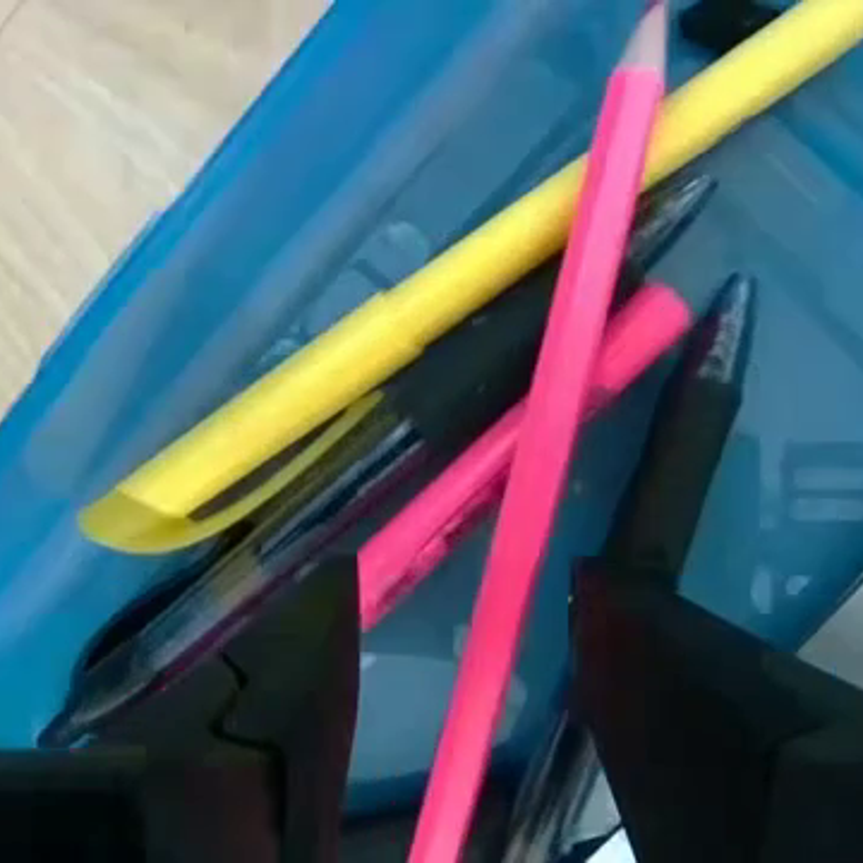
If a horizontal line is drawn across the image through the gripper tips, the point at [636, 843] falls below it.
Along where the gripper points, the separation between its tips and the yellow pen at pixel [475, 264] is 1.4 cm.
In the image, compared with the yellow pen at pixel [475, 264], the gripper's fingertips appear lower.
